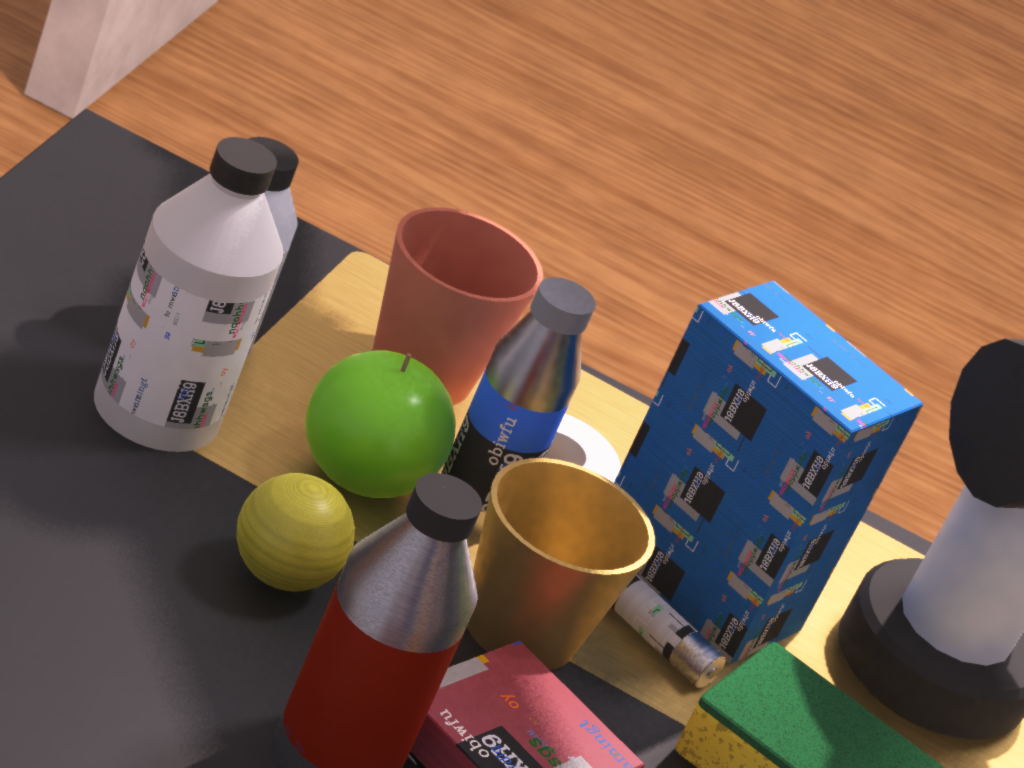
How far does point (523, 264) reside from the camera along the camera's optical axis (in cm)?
155.3

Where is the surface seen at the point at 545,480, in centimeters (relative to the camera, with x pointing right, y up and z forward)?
(1.7, -4.8, 141.4)

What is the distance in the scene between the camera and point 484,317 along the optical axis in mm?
1507

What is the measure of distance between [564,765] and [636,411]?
350 millimetres

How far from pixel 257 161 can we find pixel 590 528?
24.6cm

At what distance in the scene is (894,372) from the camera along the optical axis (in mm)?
3048

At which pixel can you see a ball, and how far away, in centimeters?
[295,532], 134.7 centimeters

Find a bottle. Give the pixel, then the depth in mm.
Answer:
(386, 636), 1224 mm

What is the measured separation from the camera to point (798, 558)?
1.43 metres

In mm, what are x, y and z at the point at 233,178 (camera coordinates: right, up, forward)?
(-133, 98, 1367)

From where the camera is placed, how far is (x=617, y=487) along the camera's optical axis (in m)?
1.41

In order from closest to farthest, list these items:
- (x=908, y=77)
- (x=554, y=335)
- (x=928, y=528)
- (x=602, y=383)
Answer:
(x=554, y=335), (x=602, y=383), (x=928, y=528), (x=908, y=77)

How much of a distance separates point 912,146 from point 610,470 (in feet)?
6.72

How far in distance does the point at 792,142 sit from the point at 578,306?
2021 mm

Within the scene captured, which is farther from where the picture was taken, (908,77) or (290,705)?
(908,77)

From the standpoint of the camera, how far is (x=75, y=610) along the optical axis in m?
1.32

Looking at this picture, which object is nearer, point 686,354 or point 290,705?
point 290,705

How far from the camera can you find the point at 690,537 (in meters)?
1.46

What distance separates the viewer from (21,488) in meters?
1.38
